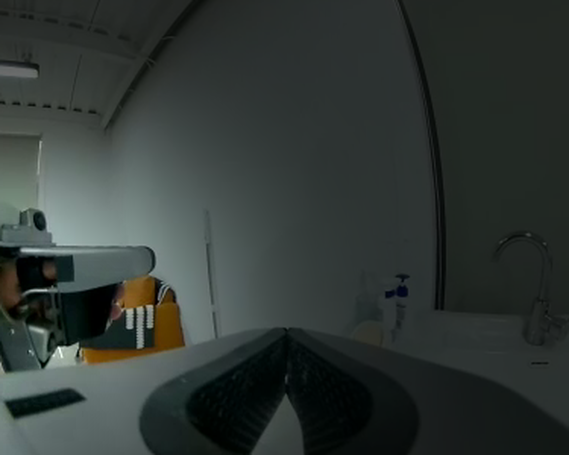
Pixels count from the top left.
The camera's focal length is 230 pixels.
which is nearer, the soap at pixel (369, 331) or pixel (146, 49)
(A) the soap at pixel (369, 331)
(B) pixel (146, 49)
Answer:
A
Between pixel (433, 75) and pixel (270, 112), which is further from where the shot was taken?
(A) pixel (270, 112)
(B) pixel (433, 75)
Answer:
A
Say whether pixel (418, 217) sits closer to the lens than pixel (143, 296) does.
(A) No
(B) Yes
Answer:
B
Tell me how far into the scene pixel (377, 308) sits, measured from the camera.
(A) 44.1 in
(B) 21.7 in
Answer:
B
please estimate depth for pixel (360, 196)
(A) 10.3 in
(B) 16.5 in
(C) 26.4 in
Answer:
C
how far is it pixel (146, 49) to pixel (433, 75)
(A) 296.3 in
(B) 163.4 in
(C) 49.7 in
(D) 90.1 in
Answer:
D
